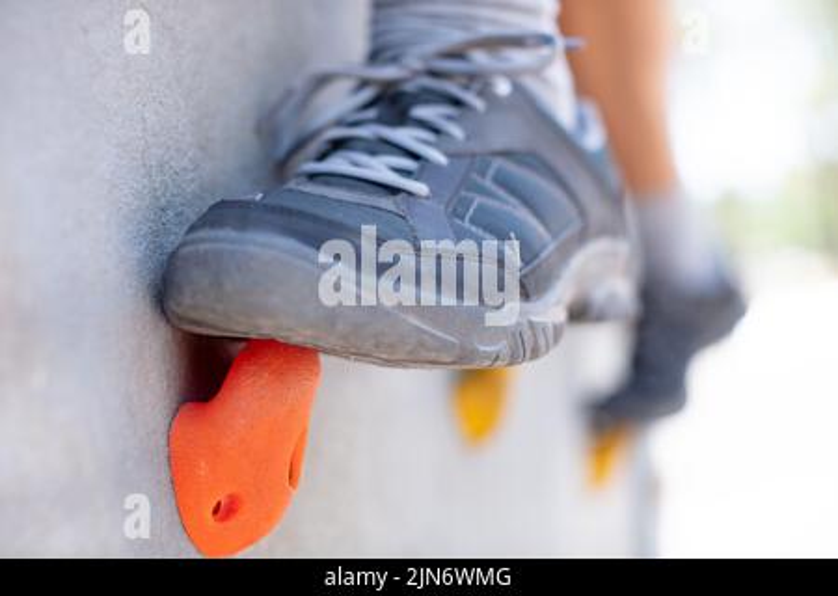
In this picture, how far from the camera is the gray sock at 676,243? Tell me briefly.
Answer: 1.247 m from the camera.
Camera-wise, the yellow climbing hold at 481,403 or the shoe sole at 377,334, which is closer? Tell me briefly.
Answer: The shoe sole is in front.
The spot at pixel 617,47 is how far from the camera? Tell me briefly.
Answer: It's roughly 1.227 m from the lens.
